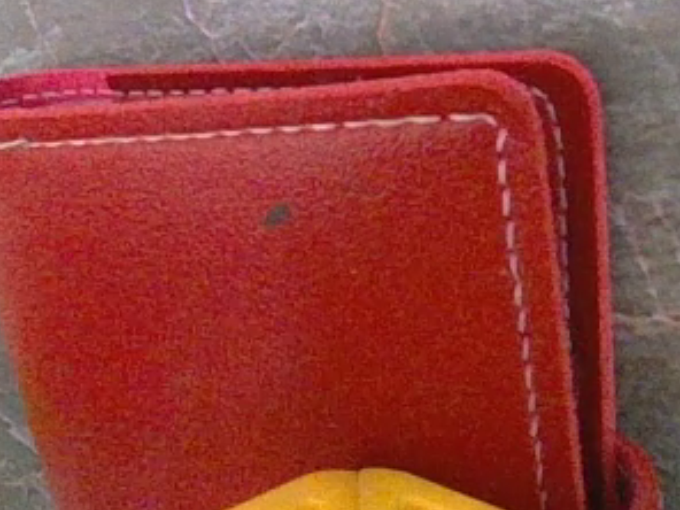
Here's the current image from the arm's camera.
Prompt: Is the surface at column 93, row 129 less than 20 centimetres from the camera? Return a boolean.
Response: True

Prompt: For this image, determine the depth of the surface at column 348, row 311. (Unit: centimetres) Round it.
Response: Somewhere near 9 centimetres.

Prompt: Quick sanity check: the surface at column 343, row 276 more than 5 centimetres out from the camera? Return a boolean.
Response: True

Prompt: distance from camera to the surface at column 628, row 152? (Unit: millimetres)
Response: 86 millimetres from the camera.

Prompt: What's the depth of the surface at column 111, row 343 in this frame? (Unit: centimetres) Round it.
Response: Approximately 10 centimetres.

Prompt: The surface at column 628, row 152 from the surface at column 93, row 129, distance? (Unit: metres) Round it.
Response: Just about 0.05 metres.

